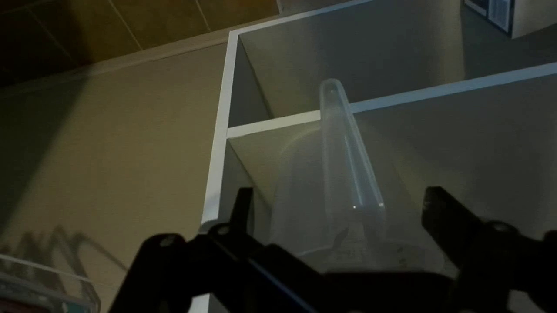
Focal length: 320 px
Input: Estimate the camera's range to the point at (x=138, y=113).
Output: About 107.8 cm.
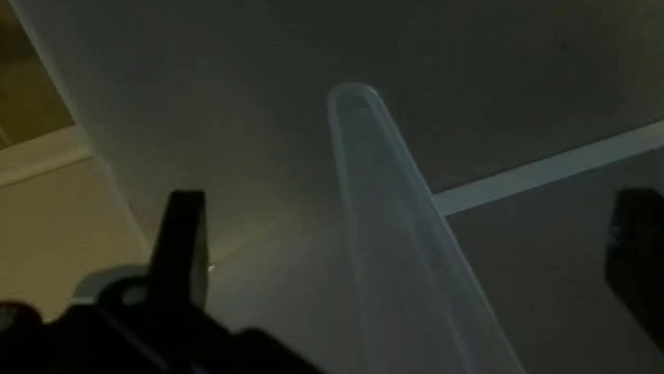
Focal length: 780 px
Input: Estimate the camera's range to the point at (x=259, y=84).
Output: About 25.6 cm.
